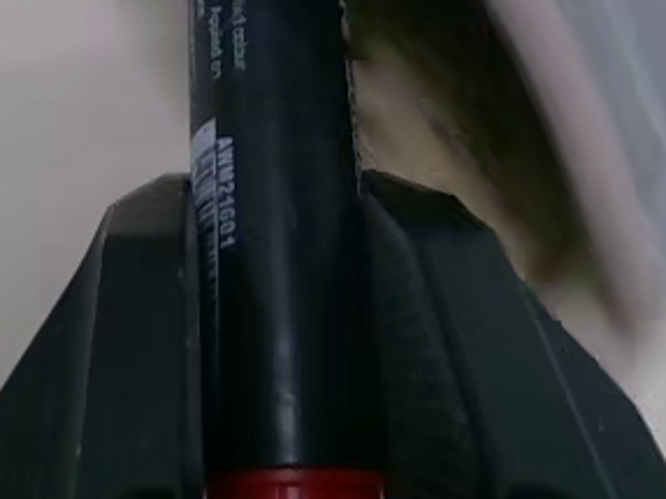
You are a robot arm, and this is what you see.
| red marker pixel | (258,89) |
